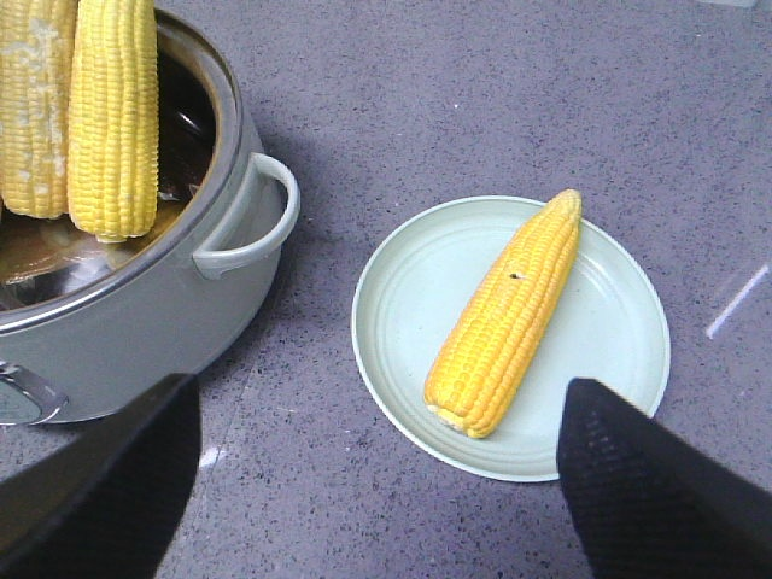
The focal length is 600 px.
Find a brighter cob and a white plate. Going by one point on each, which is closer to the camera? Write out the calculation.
Brighter cob: pixel (484, 361), depth ≈ 33.9 cm
White plate: pixel (607, 334), depth ≈ 39.1 cm
Comparison: 33.9 < 39.1
Answer: brighter cob
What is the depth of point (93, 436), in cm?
9.1
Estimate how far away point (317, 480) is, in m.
0.356
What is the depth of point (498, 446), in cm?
35.4
